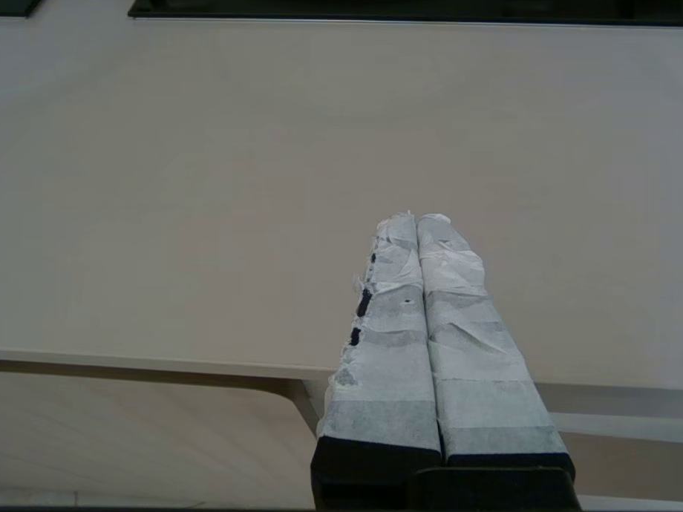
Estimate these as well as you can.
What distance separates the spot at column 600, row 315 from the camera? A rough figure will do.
23 cm
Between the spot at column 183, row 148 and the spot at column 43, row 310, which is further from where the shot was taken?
the spot at column 183, row 148
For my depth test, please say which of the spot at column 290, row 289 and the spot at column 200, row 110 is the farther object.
the spot at column 200, row 110
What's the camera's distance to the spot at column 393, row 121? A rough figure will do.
32 cm
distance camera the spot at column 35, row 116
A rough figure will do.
35 cm
